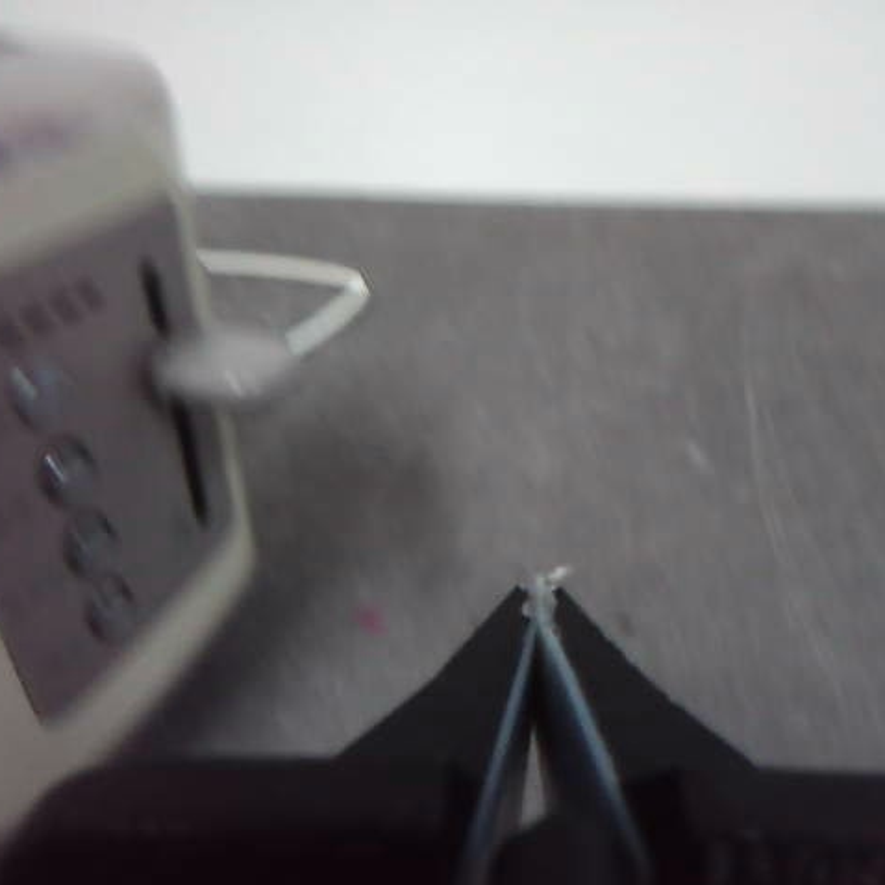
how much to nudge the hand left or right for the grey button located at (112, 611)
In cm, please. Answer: left: 10.9
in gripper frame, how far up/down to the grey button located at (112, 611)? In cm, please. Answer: down: 4.2
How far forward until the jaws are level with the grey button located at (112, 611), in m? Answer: 0.064
